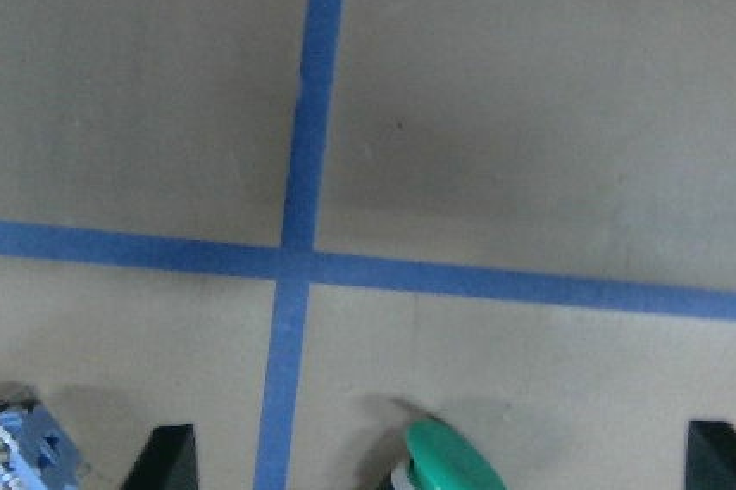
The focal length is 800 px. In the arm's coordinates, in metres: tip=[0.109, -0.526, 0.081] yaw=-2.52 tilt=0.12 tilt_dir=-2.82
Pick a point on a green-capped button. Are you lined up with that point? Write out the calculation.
Green-capped button: pixel (454, 477)
Where the gripper would land: (394, 299)
Error right in the image ≈ 0.013 m
Error up in the image ≈ -0.042 m
Image right, in the arm's axes = (cos(yaw), sin(yaw)) = (cos(-2.52), sin(-2.52)) = (-0.813, -0.582)
Image up, in the arm's axes = (-sin(yaw), cos(yaw)) = (0.582, -0.813)
Move = error right × image right + error up × image up = 0.013 × (-0.813, -0.582) + (-0.042) × (0.582, -0.813) = (-0.035, 0.027) m
New position = tip + move = (0.109, -0.526) + (-0.035, 0.027) = (0.074, -0.499) m
Length of the move = √((-0.035)² + 0.027²) = 0.044 m
Lined up (within 0.02 m)? 0.044 ≥ 0.02, so no
